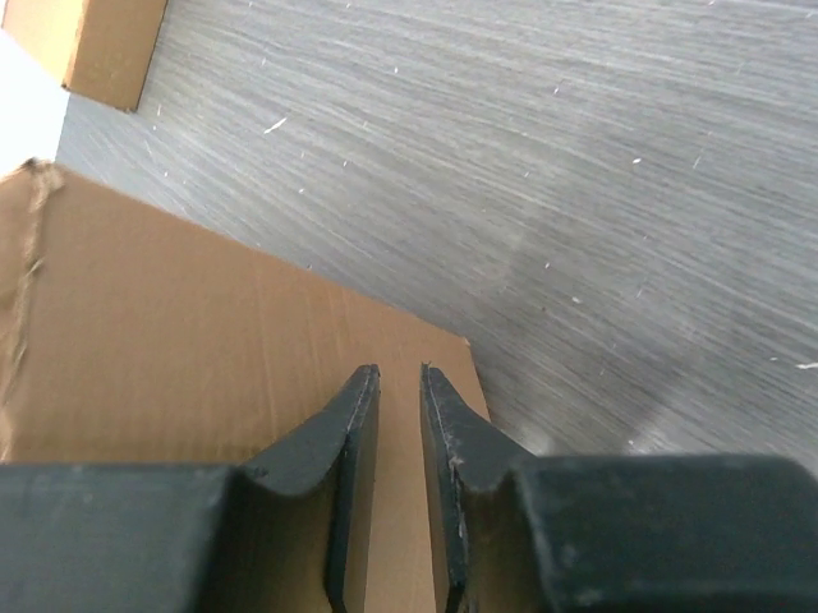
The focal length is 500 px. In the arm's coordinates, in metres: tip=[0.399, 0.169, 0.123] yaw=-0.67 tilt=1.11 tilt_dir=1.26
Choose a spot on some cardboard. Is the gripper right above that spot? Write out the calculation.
Cardboard: pixel (177, 344)
Going straight down, the gripper lands at: (531, 372)
Gap right in the picture ≈ -0.020 m
Gap up in the picture ≈ 0.006 m
Picture right, in the arm's axes = (cos(yaw), sin(yaw)) = (cos(-0.67), sin(-0.67)) = (0.784, -0.621)
Picture up, in the arm's axes = (-sin(yaw), cos(yaw)) = (0.621, 0.784)
Move = gap right · picture right + gap up · picture up = -0.020 · (0.784, -0.621) + 0.006 · (0.621, 0.784) = (-0.012, 0.017) m
Target = tip + move = (0.399, 0.169) + (-0.012, 0.017) = (0.387, 0.186) m
Length of the move = √((-0.012)² + 0.017²) = 0.021 m
Lined up (within 0.02 m)? 0.021 ≥ 0.02, so no
